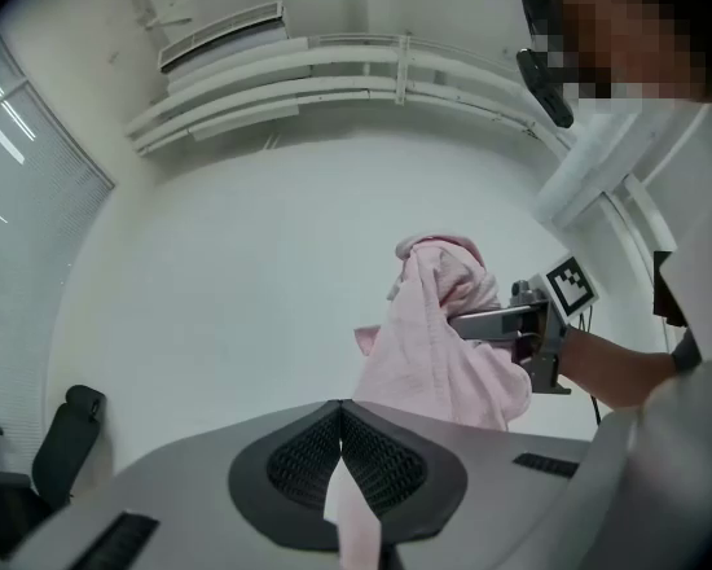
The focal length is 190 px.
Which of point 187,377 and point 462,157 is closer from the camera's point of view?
point 187,377

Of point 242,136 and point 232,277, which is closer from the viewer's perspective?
point 232,277

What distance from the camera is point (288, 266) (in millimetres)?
743

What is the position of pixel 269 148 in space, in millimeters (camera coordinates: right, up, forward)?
(-591, 997, 1186)

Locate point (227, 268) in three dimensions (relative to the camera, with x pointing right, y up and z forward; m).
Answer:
(-0.556, 0.081, 0.746)

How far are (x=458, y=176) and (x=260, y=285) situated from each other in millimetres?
1200

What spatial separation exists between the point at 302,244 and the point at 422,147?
107.3 cm

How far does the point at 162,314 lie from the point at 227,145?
1488 millimetres

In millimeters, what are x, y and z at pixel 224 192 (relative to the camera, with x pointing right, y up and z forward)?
(-777, 581, 986)

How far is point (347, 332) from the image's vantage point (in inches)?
24.75

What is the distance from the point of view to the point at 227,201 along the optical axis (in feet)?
3.099

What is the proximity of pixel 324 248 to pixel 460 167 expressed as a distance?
1008 mm

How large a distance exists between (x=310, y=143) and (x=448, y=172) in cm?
91.3

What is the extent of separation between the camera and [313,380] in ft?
1.839

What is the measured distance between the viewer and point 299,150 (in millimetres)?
1138

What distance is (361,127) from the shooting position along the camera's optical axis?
1281 mm

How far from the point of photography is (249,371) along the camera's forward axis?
566mm

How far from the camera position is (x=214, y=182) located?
3.444 feet

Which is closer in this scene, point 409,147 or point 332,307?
point 332,307

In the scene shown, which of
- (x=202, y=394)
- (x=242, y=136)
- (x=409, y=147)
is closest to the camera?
(x=202, y=394)

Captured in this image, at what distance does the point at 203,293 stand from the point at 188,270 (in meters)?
0.197

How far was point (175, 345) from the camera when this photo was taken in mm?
593

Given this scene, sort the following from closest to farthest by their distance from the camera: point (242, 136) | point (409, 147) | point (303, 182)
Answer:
point (303, 182)
point (409, 147)
point (242, 136)
